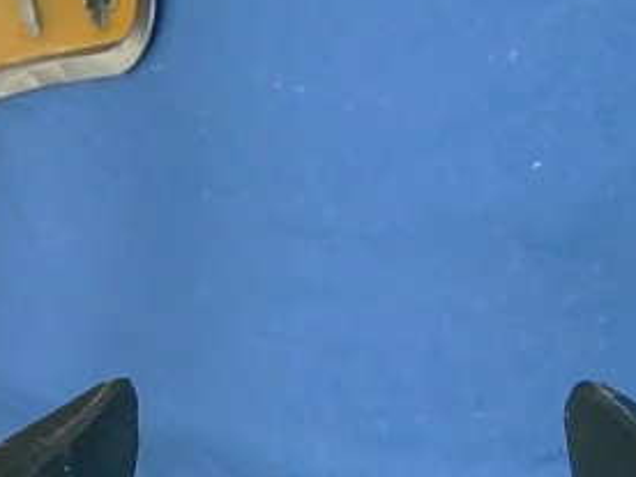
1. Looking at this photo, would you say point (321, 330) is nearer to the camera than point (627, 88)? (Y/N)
N
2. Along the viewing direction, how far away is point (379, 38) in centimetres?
It's about 35.3 centimetres away.
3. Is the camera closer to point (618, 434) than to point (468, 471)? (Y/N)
Y
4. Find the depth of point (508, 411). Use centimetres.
About 34.2 centimetres.
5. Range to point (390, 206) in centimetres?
Close to 36.2 centimetres.
